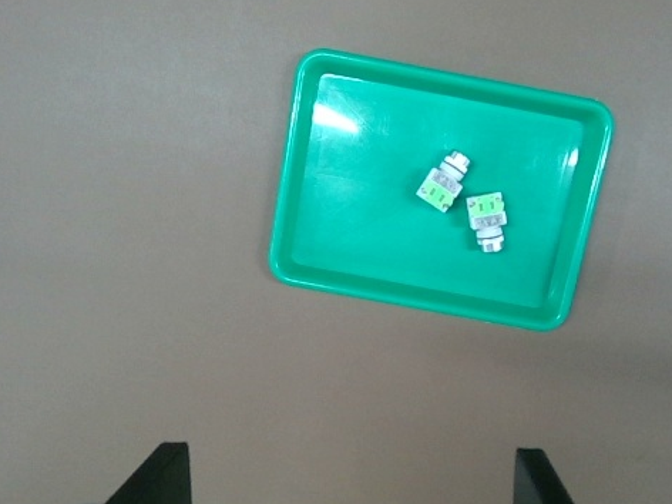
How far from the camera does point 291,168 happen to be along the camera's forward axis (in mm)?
606

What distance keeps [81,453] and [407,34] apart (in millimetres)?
631

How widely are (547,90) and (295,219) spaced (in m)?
0.309

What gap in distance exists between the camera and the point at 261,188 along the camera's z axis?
2.068 feet

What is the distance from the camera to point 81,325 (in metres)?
0.678

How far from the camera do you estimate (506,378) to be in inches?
24.88

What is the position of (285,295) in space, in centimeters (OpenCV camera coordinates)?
(-5.7, 5.1, 64.6)

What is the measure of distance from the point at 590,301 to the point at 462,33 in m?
0.330

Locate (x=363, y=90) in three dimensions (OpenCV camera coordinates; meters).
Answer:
(0.031, -0.174, 0.601)

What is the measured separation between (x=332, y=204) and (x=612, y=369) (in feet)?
1.248

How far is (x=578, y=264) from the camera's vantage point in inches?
22.91

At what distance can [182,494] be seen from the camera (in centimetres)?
15.0

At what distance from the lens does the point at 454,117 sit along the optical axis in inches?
23.40

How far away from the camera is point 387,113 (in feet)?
1.974

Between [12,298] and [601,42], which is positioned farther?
[12,298]

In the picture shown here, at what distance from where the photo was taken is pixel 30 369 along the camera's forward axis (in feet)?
2.275

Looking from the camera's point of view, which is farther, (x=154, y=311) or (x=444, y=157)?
(x=154, y=311)

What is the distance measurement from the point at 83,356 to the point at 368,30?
0.501m

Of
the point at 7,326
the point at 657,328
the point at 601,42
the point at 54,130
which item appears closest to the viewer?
the point at 601,42

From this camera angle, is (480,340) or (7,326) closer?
(480,340)

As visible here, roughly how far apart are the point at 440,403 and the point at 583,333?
0.611 ft

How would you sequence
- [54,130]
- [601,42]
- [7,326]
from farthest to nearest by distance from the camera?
[7,326]
[54,130]
[601,42]

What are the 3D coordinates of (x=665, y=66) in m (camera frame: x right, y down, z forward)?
(0.352, -0.199, 0.562)
